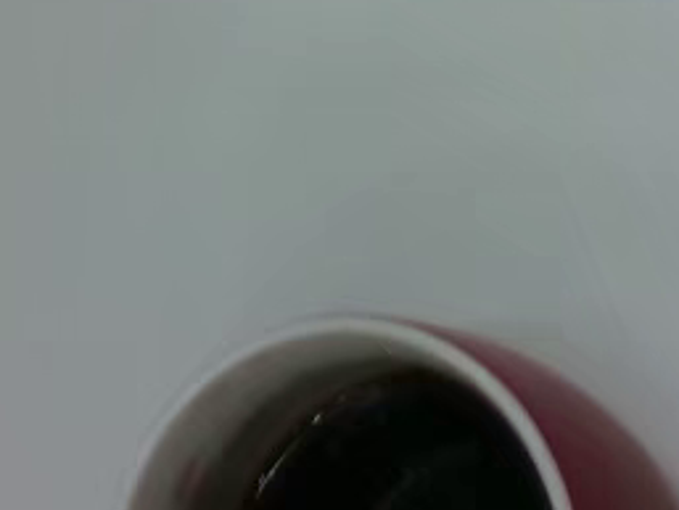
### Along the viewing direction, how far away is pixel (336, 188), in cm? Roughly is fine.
Roughly 36 centimeters.

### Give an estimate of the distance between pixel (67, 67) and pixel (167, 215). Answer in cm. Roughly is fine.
Looks like 5 centimeters.

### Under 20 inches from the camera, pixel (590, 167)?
yes

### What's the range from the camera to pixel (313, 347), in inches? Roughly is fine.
Close to 11 inches.

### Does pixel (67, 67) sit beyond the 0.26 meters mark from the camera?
yes

